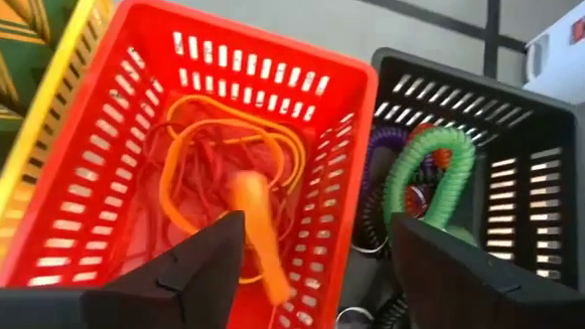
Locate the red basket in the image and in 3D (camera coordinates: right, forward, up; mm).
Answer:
[190, 150], at (-55, 177, 8)

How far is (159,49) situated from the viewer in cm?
15.6

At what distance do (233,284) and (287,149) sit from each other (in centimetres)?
10.6

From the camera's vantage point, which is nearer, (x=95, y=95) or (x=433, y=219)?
(x=95, y=95)

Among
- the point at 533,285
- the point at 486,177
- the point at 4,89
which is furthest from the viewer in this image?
the point at 486,177

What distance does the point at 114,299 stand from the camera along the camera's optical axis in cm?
4.0

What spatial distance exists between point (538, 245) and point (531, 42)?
163.0 centimetres

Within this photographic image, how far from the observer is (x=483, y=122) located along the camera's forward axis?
18.0cm

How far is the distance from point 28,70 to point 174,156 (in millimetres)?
67

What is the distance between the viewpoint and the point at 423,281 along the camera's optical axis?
83 millimetres

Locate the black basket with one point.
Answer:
(476, 176)

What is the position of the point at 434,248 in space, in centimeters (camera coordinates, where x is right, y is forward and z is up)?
(3.4, 7.8, -2.0)

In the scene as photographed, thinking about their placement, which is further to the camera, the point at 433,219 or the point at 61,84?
the point at 433,219

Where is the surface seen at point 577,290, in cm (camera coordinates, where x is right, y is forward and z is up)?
(12.5, 14.1, -5.5)

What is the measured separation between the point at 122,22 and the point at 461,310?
15.1cm

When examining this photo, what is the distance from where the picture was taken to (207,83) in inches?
6.85

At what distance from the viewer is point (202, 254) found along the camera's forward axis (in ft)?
0.236

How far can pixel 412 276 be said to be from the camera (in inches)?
3.49

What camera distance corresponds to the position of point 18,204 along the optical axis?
11.7 centimetres
